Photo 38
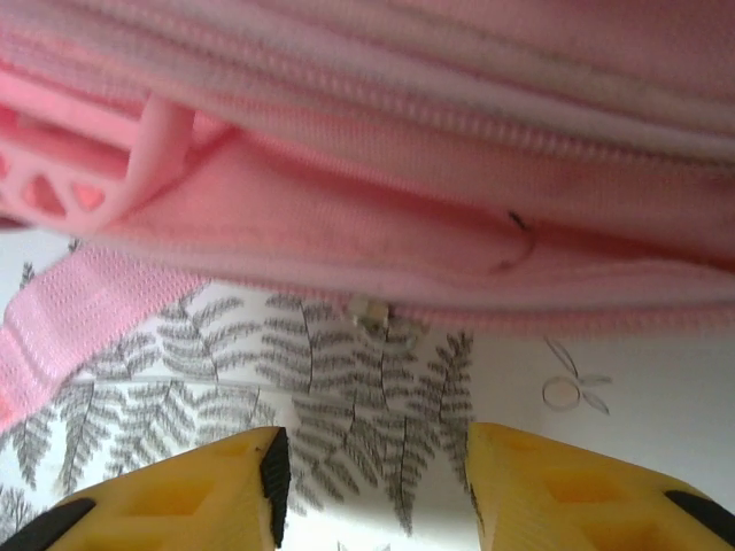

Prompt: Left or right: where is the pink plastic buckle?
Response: left

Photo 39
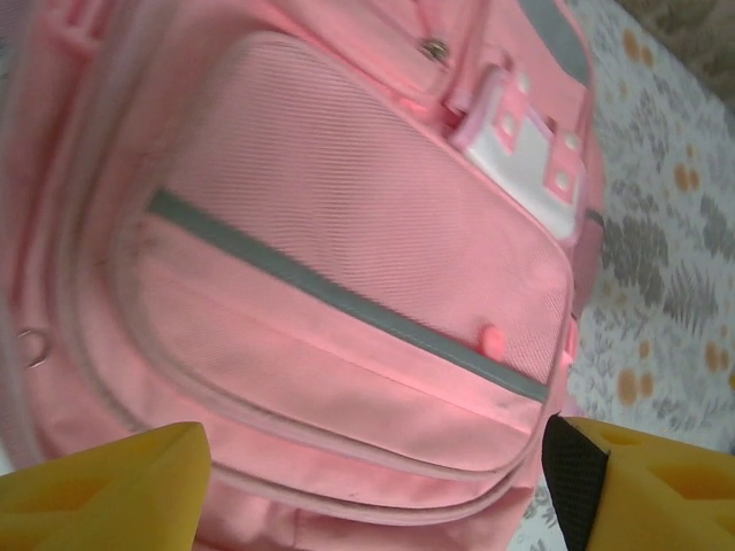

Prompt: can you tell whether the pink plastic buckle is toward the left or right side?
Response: right

